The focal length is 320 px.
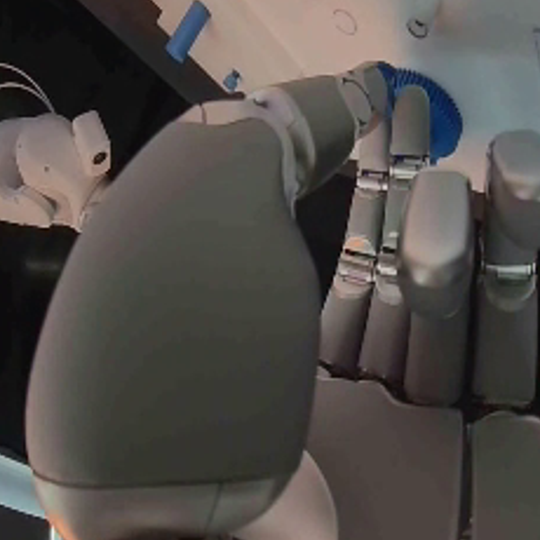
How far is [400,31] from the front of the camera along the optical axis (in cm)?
12.7

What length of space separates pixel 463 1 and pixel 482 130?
7.2 centimetres

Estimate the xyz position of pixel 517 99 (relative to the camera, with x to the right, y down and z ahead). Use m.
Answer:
(0.115, -0.058, 0.110)

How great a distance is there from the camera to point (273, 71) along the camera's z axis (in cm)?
23.3

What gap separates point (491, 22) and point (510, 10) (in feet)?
0.033

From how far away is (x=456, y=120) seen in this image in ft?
0.471

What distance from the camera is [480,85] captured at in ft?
0.394

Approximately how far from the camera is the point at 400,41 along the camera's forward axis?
13.2 centimetres

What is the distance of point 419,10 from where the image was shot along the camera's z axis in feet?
0.311

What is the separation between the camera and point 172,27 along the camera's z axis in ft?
0.873

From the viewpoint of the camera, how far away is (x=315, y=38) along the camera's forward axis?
0.572 feet

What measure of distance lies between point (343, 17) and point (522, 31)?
0.093 metres

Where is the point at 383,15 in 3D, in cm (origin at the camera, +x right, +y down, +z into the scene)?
(5.5, -9.6, 12.5)

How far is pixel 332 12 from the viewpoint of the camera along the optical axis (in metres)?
0.146

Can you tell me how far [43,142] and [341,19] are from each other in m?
0.329

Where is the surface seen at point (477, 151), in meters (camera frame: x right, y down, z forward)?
(0.127, -0.054, 0.163)
